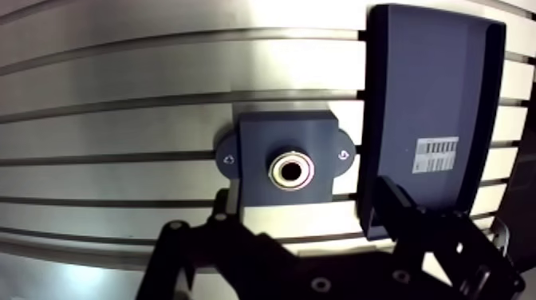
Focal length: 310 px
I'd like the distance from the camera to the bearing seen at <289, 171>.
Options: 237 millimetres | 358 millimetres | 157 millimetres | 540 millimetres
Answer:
237 millimetres
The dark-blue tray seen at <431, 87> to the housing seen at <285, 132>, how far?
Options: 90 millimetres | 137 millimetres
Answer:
137 millimetres
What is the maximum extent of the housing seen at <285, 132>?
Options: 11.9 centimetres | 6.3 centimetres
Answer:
11.9 centimetres
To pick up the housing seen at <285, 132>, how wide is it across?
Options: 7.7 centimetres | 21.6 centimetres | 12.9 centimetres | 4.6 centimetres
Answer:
7.7 centimetres
